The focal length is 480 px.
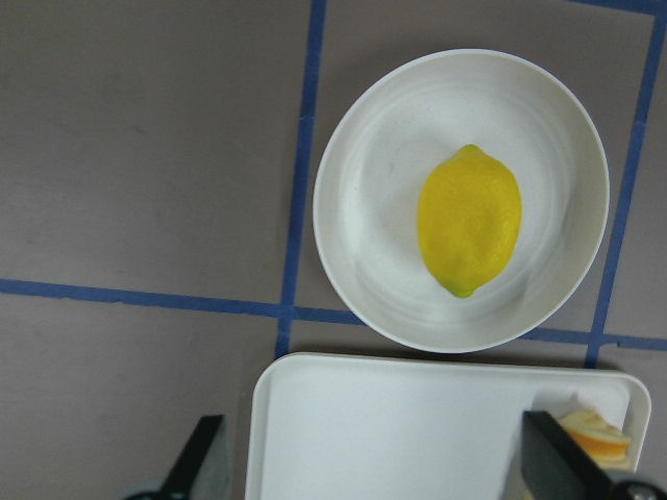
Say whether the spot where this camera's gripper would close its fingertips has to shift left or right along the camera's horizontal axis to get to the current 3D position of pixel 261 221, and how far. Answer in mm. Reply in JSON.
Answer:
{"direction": "left", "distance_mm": 63}

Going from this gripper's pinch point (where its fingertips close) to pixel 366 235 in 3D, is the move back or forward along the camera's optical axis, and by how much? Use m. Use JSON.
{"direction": "forward", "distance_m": 0.178}

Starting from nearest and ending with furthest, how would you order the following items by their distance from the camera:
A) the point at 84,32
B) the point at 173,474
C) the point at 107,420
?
the point at 173,474 → the point at 84,32 → the point at 107,420

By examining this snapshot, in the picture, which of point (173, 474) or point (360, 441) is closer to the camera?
point (173, 474)

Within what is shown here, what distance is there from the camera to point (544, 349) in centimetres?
37.1

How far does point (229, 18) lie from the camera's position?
1.011 ft

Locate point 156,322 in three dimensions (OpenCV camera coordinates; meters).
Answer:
(-0.127, 0.051, 0.343)

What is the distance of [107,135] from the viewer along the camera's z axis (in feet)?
1.038

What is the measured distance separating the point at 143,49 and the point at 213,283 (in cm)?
15.9

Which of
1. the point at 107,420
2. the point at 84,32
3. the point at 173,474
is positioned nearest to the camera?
the point at 173,474

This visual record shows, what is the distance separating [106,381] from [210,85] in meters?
0.221

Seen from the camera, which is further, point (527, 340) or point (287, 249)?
point (527, 340)

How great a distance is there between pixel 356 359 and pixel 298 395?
0.052 metres

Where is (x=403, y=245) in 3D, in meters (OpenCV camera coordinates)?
(0.048, -0.003, 0.342)

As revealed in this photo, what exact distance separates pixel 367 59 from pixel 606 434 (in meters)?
0.328

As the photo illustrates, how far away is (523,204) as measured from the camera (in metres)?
0.344

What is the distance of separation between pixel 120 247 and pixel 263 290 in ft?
0.332

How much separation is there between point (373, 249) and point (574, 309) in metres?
0.163

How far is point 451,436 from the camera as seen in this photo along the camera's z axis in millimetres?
377

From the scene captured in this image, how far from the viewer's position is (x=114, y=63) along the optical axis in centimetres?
30.8

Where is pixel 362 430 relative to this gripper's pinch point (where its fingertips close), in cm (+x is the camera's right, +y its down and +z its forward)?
(0.8, 8.0, 21.0)

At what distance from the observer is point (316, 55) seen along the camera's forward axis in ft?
1.040

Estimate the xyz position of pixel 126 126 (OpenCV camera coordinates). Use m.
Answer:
(-0.136, -0.081, 0.316)

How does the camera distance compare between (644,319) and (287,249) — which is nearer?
(287,249)

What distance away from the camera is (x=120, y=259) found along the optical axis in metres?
0.333

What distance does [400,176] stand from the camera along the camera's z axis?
33.3 cm

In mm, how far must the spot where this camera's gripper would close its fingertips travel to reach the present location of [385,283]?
189
